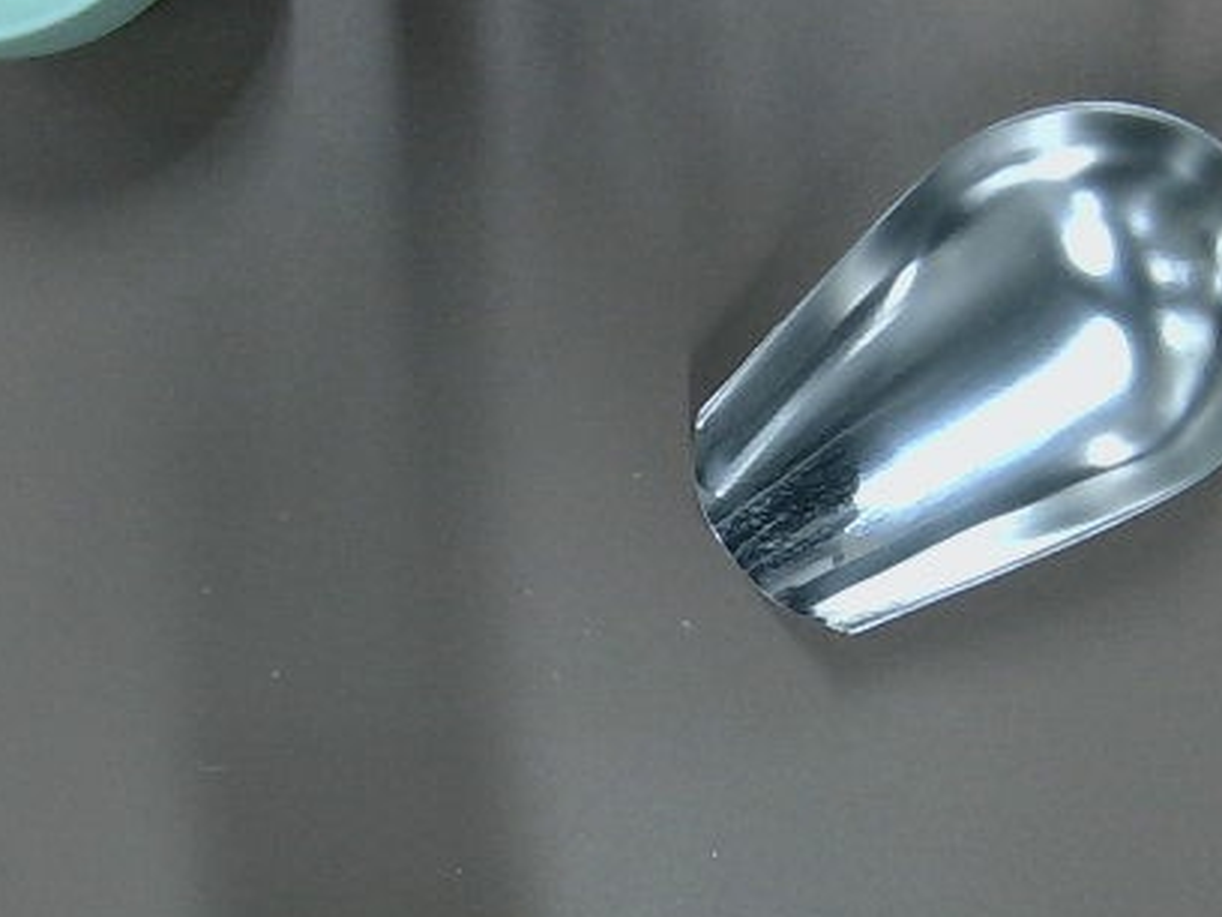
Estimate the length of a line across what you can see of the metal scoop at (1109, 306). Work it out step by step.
Real size ≈ 9.7 cm
Edges: (1015, 117), (1197, 482)
Size in pixels = √((1197 - 1015)² + (482 - 117)²) = 408 px
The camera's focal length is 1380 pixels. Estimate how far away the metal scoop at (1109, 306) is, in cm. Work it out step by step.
Depth = focal length × real size / size in pixels = 1380 × 9.7 / 408 = 32.8 cm
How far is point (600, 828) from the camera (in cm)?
38.1
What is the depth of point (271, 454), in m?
0.387
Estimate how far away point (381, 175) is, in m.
0.382
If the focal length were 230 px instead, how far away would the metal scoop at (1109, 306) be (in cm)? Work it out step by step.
Depth = focal length × real size / size in pixels = 230 × 9.7 / 408 = 5.5 cm
